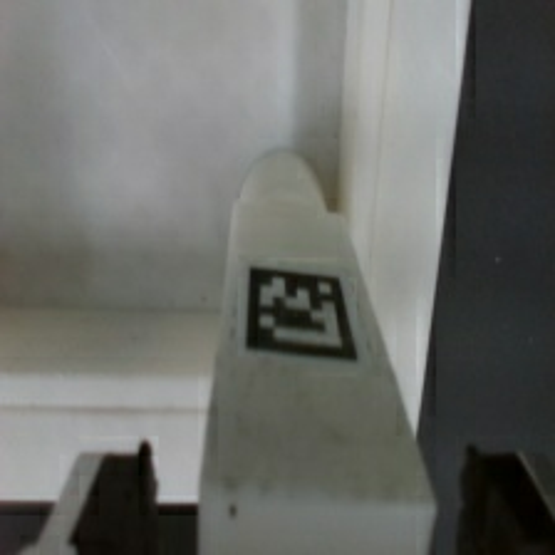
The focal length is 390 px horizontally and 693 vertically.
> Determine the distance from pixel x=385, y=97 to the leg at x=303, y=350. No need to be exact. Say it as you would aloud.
fifty-four millimetres
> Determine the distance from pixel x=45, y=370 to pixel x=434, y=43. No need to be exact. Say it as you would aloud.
one hundred twenty-nine millimetres
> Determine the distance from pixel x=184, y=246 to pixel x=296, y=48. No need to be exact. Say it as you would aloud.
fifty-six millimetres
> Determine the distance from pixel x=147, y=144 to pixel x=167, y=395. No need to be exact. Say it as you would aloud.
forty-eight millimetres
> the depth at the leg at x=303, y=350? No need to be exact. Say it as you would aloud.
seventy-four millimetres
